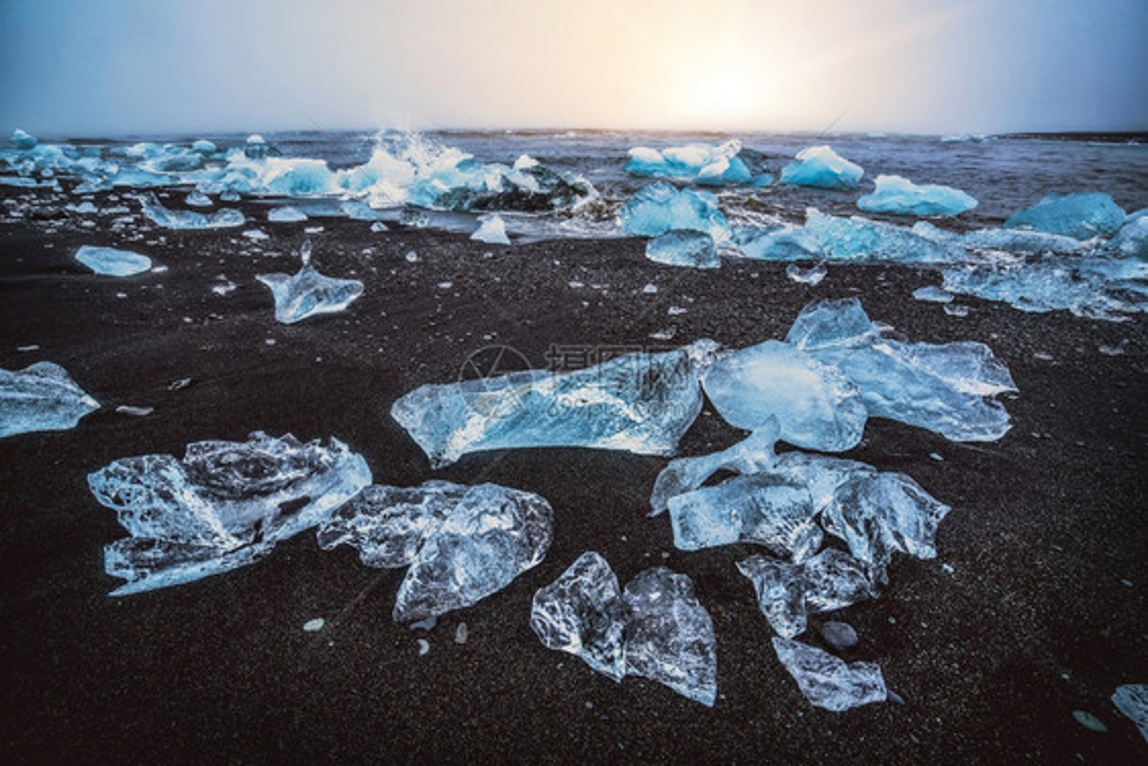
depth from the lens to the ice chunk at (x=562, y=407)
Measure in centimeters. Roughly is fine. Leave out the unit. 172
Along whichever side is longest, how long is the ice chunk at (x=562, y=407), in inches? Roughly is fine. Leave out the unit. 33
